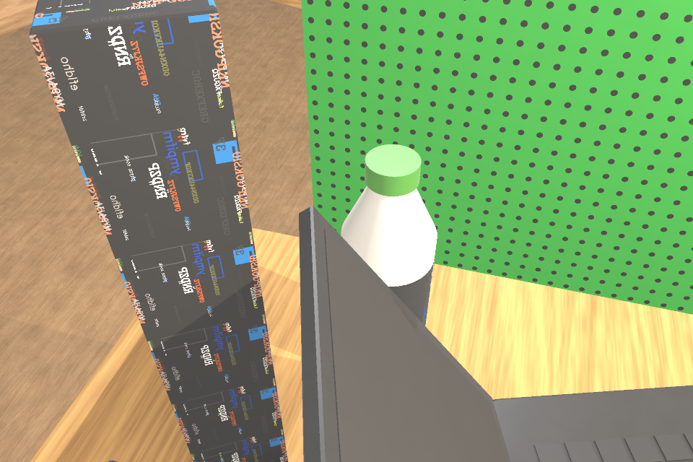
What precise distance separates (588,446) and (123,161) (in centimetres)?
31.5

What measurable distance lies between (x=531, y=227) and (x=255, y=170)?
4.342ft

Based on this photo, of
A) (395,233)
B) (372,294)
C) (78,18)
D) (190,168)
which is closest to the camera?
(78,18)

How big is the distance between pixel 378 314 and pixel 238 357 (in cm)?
7.2

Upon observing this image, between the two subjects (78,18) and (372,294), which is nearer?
(78,18)

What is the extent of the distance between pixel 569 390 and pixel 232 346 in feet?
0.816

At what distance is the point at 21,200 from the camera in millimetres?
1881

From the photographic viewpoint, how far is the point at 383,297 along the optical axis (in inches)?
11.20

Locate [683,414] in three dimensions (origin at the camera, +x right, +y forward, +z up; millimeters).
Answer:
(216, 370, -118)

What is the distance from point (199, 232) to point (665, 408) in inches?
12.75

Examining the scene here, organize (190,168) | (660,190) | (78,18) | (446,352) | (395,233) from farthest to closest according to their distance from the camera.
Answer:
(660,190) > (446,352) > (395,233) > (190,168) > (78,18)

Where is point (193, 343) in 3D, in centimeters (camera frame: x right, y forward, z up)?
(-7.0, 26.4, -5.2)

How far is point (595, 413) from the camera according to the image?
1.218 feet

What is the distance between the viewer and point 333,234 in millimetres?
267

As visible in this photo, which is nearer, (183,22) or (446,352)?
(183,22)

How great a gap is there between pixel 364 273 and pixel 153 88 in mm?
135

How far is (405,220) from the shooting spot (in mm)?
316

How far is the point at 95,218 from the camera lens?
5.942 feet

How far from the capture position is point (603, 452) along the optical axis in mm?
351

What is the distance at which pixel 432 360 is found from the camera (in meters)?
0.305

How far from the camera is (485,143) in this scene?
29.78 inches

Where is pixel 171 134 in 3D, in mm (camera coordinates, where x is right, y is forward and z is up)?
(-59, 194, 32)

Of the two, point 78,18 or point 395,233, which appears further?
point 395,233
